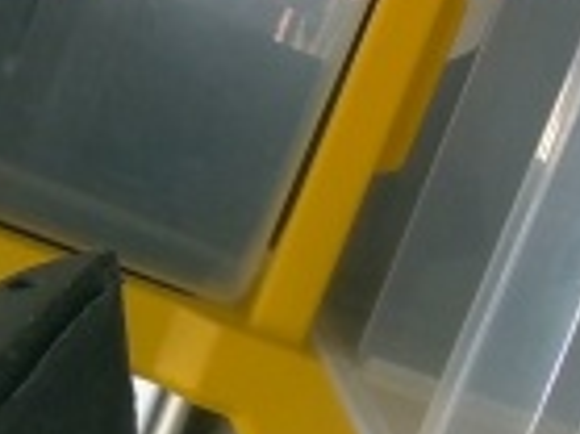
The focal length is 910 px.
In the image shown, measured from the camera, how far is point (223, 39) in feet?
0.602

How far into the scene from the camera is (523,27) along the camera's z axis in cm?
17.6

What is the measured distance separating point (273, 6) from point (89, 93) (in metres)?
0.040

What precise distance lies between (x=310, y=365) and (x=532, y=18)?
0.081 metres

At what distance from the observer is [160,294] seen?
0.177 m

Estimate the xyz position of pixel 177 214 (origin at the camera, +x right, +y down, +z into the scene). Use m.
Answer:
(-0.021, 0.000, 0.183)

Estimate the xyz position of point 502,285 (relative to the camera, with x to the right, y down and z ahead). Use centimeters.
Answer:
(2.3, 0.7, 9.5)

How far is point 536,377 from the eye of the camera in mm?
94

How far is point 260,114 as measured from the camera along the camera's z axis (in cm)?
18.4

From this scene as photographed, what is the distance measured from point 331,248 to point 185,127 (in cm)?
3.8

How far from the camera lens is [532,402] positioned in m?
0.094

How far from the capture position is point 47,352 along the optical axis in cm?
8.1

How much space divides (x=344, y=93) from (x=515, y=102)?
3.4 centimetres

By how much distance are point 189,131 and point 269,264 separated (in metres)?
0.031

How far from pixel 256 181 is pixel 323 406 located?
47 mm

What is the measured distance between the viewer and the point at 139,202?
18.3cm

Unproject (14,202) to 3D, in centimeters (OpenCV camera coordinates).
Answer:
(-5.2, -0.3, 18.0)

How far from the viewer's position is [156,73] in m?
0.183
